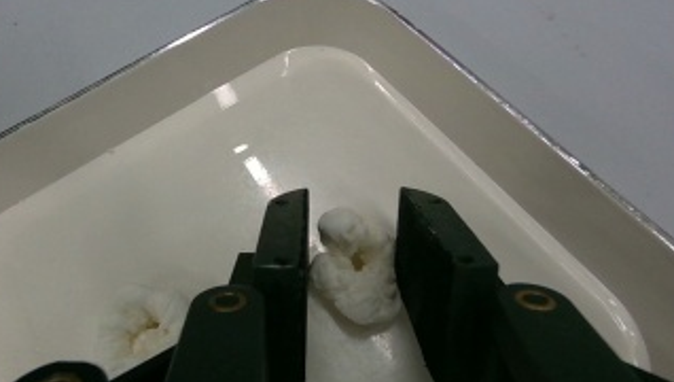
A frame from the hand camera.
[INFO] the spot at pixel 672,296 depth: 9.7 cm
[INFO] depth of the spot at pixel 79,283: 11.4 cm
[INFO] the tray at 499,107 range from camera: 11.5 cm
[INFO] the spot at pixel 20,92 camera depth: 14.9 cm
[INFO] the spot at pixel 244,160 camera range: 13.0 cm
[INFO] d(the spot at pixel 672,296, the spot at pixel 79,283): 13.6 cm
